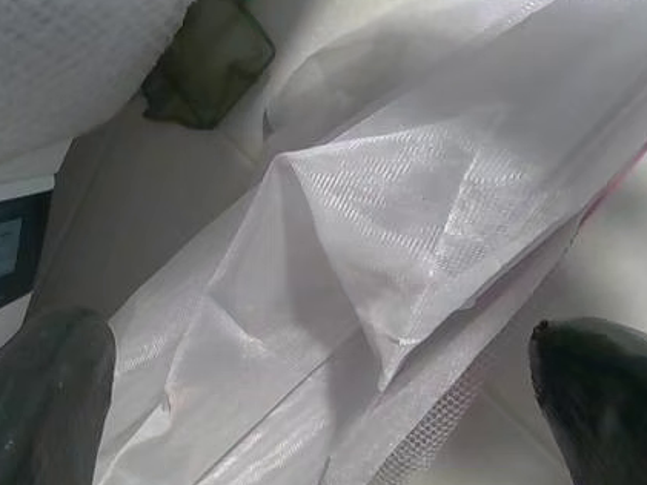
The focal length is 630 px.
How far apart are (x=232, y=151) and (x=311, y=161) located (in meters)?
0.19

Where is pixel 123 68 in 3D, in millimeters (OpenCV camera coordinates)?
(-101, -89, 315)

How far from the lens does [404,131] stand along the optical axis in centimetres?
28.1

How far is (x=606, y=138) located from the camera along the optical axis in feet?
0.94

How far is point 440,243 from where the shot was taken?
267mm

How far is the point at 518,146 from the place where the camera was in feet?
0.91

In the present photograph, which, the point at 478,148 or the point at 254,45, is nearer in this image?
the point at 478,148

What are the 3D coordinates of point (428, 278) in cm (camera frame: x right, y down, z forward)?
(4.3, 1.5, 26.4)

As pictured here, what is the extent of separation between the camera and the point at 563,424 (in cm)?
9.4

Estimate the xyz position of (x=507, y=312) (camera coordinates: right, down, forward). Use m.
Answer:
(0.097, 0.037, 0.341)

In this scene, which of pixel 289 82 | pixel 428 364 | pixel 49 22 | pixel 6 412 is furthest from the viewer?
pixel 289 82

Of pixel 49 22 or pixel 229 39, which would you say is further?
pixel 229 39

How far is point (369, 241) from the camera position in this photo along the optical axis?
0.28m

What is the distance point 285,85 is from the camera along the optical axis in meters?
0.43

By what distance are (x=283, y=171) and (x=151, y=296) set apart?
0.553 feet

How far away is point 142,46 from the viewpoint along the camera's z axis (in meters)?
0.31

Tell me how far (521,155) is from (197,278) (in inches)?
7.54

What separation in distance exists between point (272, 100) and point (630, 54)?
9.09 inches

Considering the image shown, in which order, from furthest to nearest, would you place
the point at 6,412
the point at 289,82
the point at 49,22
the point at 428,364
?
the point at 289,82 > the point at 428,364 > the point at 49,22 > the point at 6,412

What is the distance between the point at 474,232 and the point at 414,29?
0.16m

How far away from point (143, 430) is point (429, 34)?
0.29 m

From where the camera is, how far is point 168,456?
1.215 feet

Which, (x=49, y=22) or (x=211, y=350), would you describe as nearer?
(x=49, y=22)
